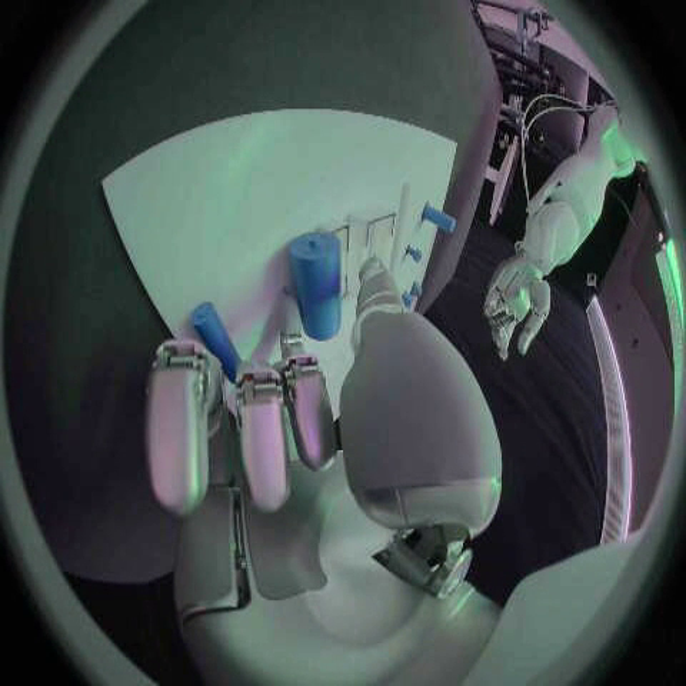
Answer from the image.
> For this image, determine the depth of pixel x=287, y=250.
124 millimetres from the camera.
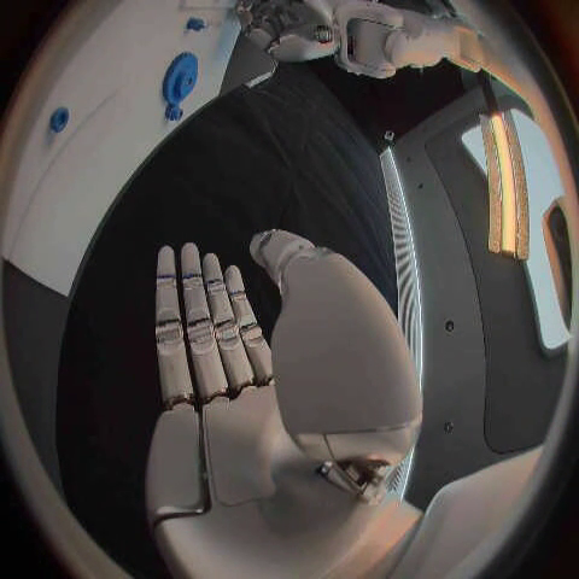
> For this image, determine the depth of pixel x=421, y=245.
1333 millimetres from the camera.
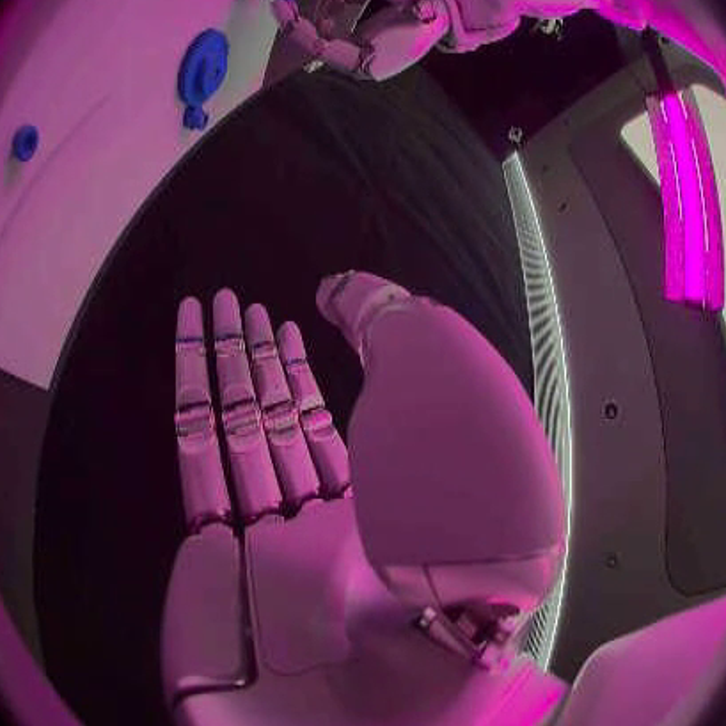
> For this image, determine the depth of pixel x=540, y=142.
1587 millimetres from the camera.
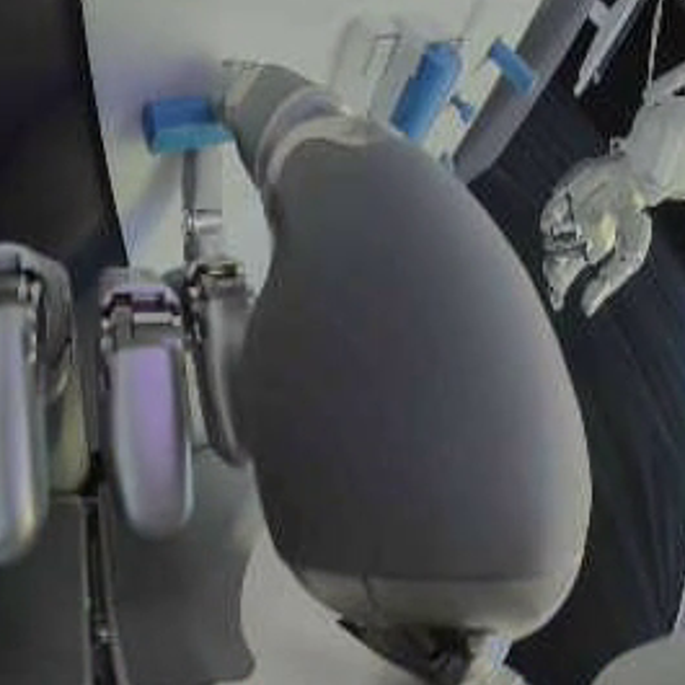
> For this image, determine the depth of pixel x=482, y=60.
239 millimetres from the camera.
